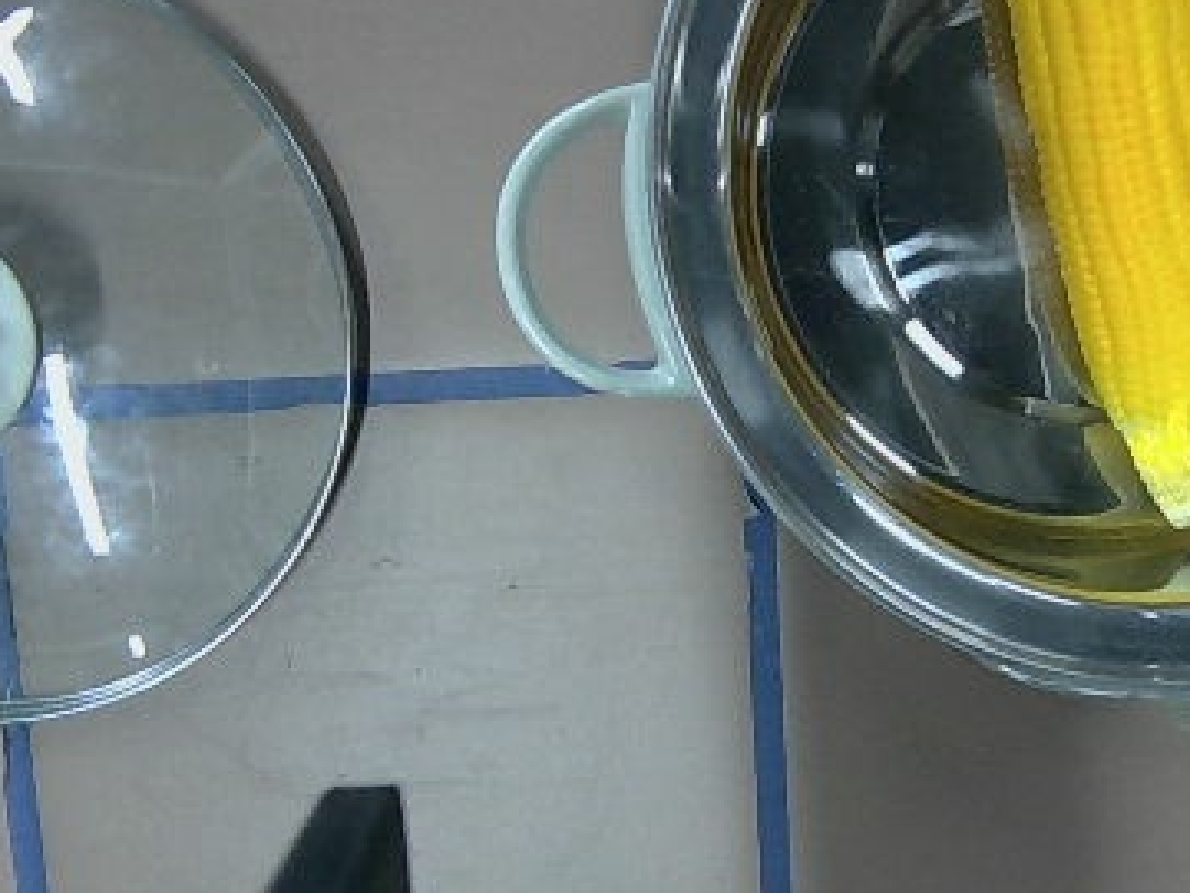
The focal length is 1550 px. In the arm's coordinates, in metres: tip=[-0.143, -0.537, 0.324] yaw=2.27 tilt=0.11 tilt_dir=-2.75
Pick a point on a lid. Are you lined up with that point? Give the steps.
Lid: at (21, 299)
Where the gripper would land: (800, 533)
Error right in the picture ≈ -0.217 m
Error up in the picture ≈ 0.054 m
Picture right, in the arm's axes = (cos(yaw), sin(yaw)) = (cos(2.27), sin(2.27)) = (-0.644, 0.765)
Picture up, in the arm's axes = (-sin(yaw), cos(yaw)) = (-0.765, -0.644)
Move = error right * picture right + error up * picture up = -0.217 * (-0.644, 0.765) + 0.054 * (-0.765, -0.644) = (0.098, -0.201) m
Target = tip + move = (-0.143, -0.537) + (0.098, -0.201) = (-0.045, -0.738) m
Length of the move = sqrt(0.098^2 + (-0.201)^2) = 0.224 m
Lined up (within 0.02 m)? 0.224 >= 0.02, so no
